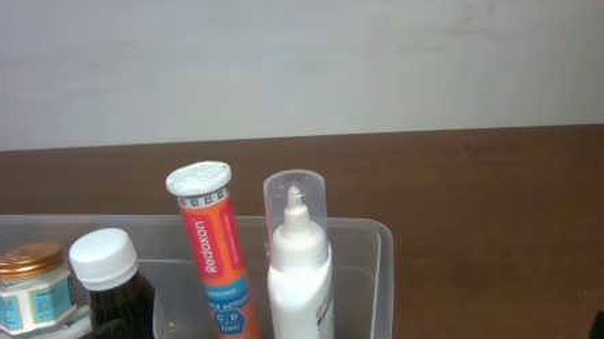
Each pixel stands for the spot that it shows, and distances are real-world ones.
The distance of the spot at pixel [561, 297] from the spot at pixel [445, 322] is about 9 cm.
Measured from the camera, the spot at pixel [561, 297] is 31 cm away.
Relative to the camera, the spot at pixel [396, 54] sits at a depth of 57 cm.
Looking through the camera, the spot at pixel [487, 328] is about 29 cm away.
The spot at pixel [445, 322] sits 30 cm from the camera.
Going straight from the spot at pixel [556, 210] to the spot at pixel [129, 154] covers 55 cm.
